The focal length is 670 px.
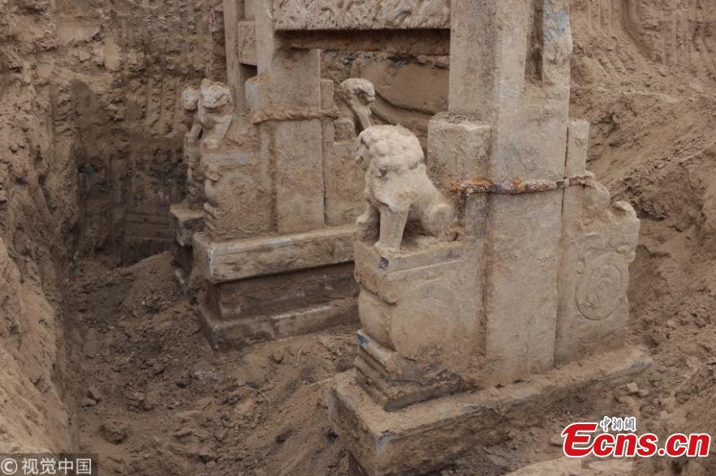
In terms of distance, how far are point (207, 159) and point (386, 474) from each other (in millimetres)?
3016

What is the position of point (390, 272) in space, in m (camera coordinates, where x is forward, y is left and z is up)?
(3.04, -0.14, -0.15)

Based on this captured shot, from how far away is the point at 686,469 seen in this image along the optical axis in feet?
7.21

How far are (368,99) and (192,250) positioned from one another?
2065 millimetres

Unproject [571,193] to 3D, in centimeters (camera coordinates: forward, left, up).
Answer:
(335, -107, 22)

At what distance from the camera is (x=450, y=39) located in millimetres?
3315

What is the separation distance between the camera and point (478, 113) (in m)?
3.09

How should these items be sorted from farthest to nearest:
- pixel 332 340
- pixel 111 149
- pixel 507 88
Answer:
1. pixel 111 149
2. pixel 332 340
3. pixel 507 88

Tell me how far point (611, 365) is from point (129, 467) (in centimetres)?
300

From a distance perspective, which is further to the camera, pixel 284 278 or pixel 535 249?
pixel 284 278

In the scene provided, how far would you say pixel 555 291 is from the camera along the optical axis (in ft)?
11.2

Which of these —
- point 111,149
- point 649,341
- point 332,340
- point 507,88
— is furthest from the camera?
point 111,149

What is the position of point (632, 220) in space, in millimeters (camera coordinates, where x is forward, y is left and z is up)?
(3567, -1455, 90)

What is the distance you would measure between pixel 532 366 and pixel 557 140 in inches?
45.3

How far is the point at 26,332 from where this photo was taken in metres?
3.97

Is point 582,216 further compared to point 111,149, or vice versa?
point 111,149

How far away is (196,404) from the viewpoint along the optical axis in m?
4.95

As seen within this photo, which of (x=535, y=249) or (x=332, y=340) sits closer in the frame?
(x=535, y=249)

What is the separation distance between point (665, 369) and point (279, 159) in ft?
10.1

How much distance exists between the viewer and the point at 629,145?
625cm

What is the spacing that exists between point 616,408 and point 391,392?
1.26m

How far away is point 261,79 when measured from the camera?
17.0 feet

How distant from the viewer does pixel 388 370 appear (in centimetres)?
313
